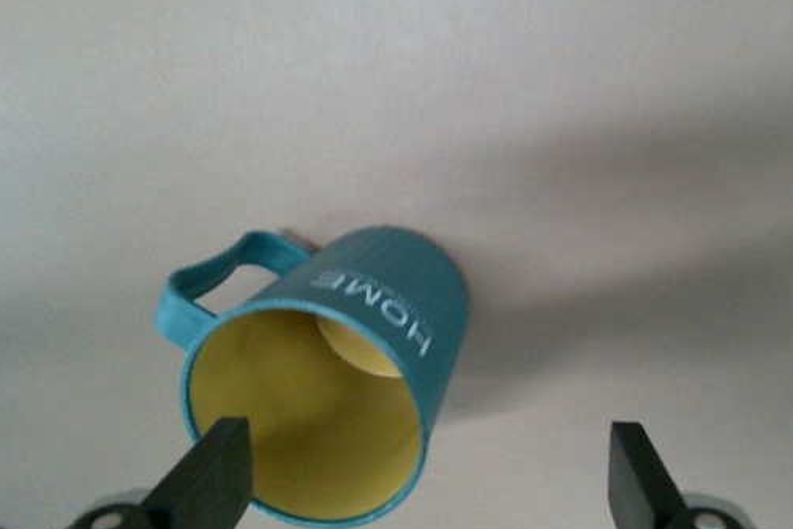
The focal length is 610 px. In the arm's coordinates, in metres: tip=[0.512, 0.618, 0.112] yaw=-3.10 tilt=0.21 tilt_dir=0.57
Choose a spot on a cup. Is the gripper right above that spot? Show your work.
Cup: at (335, 360)
Spot straight below the gripper: (497, 289)
Error right in the image ≈ -0.071 m
Error up in the image ≈ -0.032 m
Image right, in the arm's axes = (cos(yaw), sin(yaw)) = (cos(-3.10), sin(-3.10)) = (-0.999, -0.042)
Image up, in the arm's axes = (-sin(yaw), cos(yaw)) = (0.042, -0.999)
Move = error right × image right + error up × image up = -0.071 × (-0.999, -0.042) + (-0.032) × (0.042, -0.999) = (0.070, 0.035) m
Goal = tip + move = (0.512, 0.618) + (0.070, 0.035) = (0.582, 0.653) m
Length of the move = √(0.070² + 0.035²) = 0.078 m
Lined up (within 0.02 m)? 0.078 ≥ 0.02, so no
